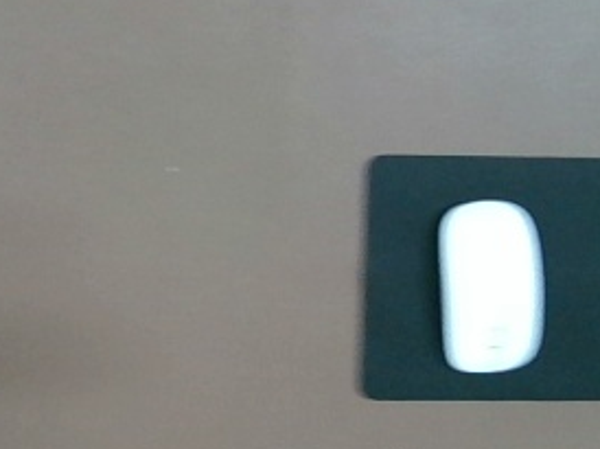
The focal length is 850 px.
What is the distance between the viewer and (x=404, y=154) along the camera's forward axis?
55.0 centimetres

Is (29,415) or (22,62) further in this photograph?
(29,415)

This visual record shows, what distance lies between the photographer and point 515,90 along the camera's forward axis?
1.814 ft

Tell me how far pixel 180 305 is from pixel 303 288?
80 mm

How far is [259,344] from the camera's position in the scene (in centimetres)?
56.0

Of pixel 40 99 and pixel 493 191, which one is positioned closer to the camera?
pixel 40 99

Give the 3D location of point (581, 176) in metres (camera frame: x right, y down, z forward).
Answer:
(0.178, -0.032, 0.570)

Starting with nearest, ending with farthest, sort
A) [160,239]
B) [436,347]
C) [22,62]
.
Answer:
[22,62], [160,239], [436,347]

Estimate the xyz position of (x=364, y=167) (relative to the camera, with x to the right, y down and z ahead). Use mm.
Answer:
(40, -37, 548)

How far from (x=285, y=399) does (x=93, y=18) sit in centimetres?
27.5

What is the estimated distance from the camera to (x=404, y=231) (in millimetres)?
560

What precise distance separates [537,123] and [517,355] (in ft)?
0.491

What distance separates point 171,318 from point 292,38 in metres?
0.194

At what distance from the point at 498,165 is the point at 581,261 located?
0.280 ft

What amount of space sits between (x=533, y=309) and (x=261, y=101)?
8.64 inches

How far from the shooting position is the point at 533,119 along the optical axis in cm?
55.8

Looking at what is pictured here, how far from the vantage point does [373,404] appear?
57.9cm

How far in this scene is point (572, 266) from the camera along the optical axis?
1.904 feet

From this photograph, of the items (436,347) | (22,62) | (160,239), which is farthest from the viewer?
(436,347)

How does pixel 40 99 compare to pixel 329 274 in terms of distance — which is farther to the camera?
pixel 329 274

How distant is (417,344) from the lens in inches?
22.66

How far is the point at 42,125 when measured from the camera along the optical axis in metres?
0.514

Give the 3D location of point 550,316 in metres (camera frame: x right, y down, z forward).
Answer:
(0.161, 0.059, 0.585)
